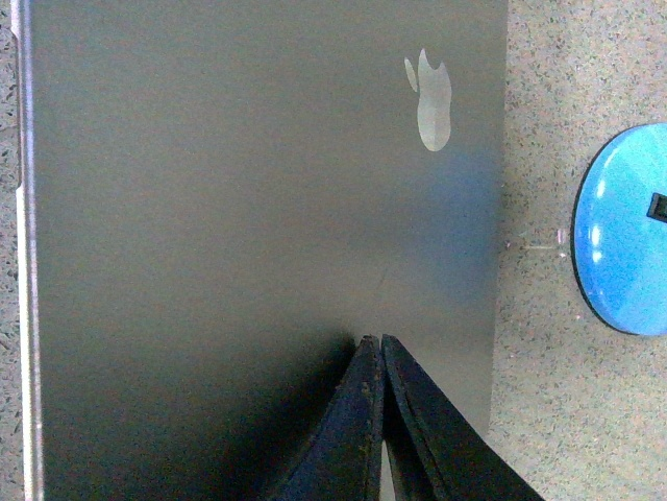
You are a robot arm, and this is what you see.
measured depth of the spot at pixel (304,271) - 8.7 cm
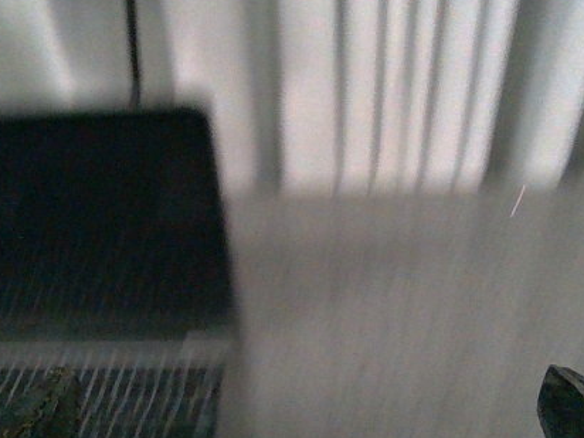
measured depth of the spot at pixel (262,209) - 49.3 cm
